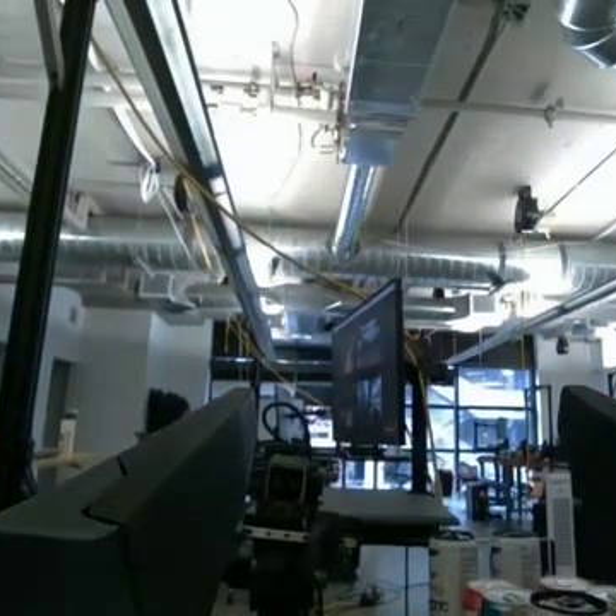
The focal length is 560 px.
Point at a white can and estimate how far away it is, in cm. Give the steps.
Pixel: (452, 548)
Opposite edges: (430, 573), (478, 573)
Size in pixels = 478 - 430 = 48 px
Physical size ~ 5.4 cm
Distance = focal length * physical size / size in pixels = 560 * 5.4 / 48 = 63.0 cm
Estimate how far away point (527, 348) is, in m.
5.359
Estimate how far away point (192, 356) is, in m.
5.169
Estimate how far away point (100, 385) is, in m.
4.955
